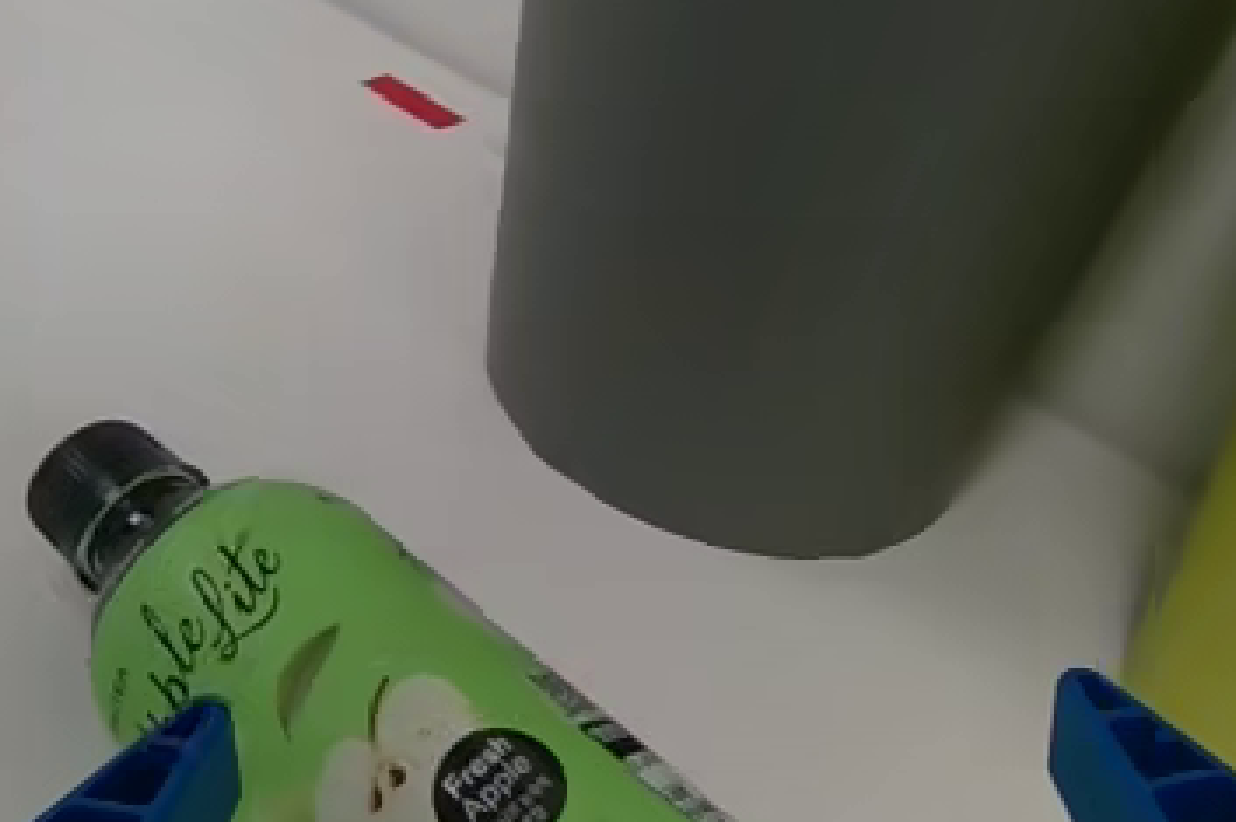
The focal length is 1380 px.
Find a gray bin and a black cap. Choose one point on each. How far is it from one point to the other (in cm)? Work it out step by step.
Gray bin: pixel (842, 15), depth ≈ 28.6 cm
Black cap: pixel (89, 498), depth ≈ 27.5 cm
Offset in the image plane ≈ 18.2 cm
Depth offset = 28.6 - 27.5 = 1.1 cm
Straight-line distance = √(offset in the image plane² + depth offset²) = √(18.2² + 1.1²) = 18.2 cm
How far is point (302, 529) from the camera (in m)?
0.25
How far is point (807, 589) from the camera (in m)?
0.37
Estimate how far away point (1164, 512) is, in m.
0.45
